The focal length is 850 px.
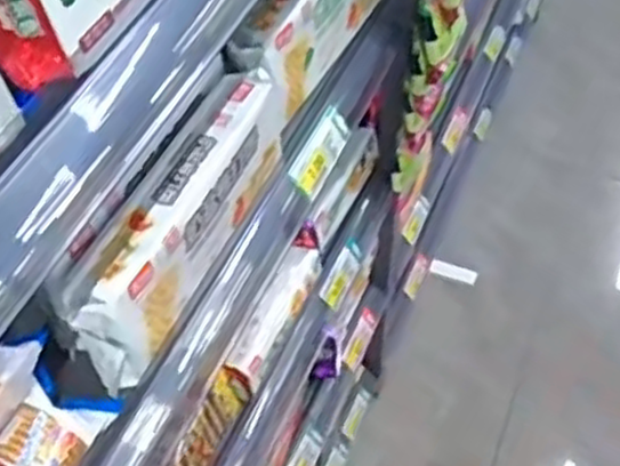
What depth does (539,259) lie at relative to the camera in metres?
1.572

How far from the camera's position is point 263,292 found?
2.734 ft

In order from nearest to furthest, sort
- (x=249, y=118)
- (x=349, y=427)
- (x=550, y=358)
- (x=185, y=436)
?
(x=249, y=118) < (x=185, y=436) < (x=349, y=427) < (x=550, y=358)

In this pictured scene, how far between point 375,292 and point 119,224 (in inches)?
27.45

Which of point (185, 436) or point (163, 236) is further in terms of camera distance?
point (185, 436)

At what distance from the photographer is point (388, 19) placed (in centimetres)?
80.0

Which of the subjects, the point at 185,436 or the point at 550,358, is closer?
the point at 185,436

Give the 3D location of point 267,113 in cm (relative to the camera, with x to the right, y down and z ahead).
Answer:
(-3.2, -9.2, 64.8)

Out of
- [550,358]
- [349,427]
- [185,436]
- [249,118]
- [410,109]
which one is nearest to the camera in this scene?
[249,118]

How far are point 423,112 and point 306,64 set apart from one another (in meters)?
0.213

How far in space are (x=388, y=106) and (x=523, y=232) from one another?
91.2 cm

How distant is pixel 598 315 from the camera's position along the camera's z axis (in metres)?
1.536

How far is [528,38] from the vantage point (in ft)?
5.513

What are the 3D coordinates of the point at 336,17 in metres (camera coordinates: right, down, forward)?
(0.023, -0.192, 0.749)

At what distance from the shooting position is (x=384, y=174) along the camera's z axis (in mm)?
1012

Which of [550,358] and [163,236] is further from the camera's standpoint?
[550,358]

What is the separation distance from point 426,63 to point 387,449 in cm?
77.2

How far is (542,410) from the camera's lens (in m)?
1.484

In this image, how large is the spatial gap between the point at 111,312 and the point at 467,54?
1.112 m

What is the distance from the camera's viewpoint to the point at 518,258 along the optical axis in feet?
5.174

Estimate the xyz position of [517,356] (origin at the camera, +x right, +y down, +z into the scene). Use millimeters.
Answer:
(365, 216, 1529)

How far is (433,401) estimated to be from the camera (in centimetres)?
145.8

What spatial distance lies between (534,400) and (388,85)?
0.802 metres
